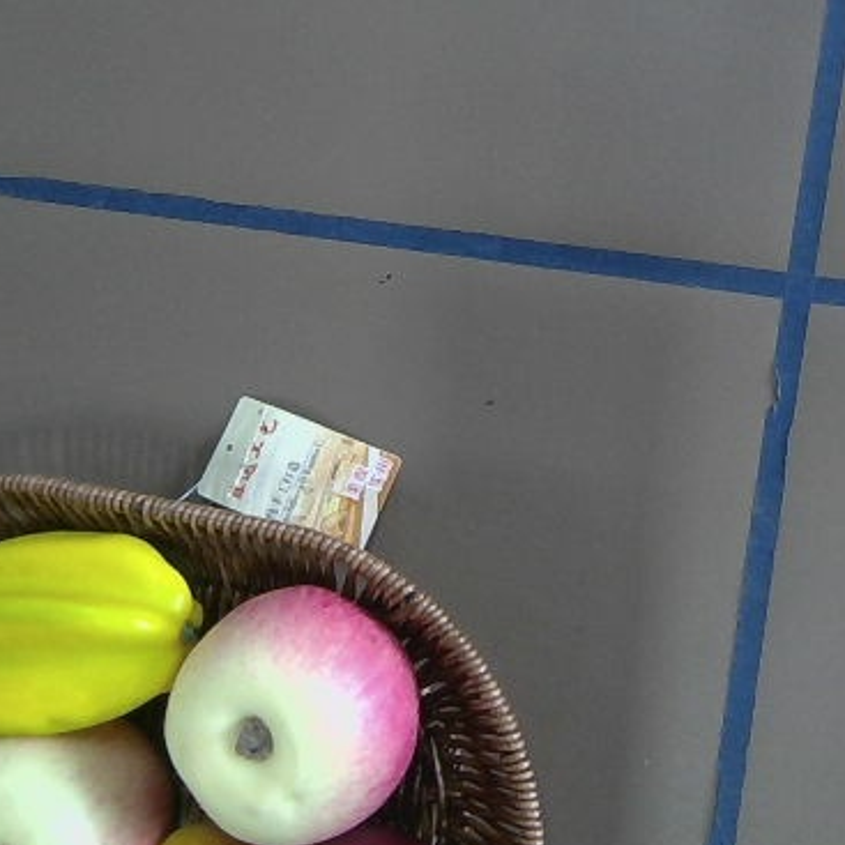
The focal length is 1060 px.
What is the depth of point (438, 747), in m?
0.393
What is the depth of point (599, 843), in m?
0.391
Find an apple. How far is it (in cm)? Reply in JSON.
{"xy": [74, 804], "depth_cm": 34.9}
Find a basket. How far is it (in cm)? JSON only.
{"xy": [468, 793], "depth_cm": 38.2}
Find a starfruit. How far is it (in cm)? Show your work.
Location: (54, 632)
Endpoints: (54, 533), (54, 731)
Size in the image = 731 - 533 = 198 px
Actual size ≈ 6.9 cm
Distance = focal length · actual size / size in the image = 1060 · 6.9 / 198 = 36.9 cm
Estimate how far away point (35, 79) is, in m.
0.457
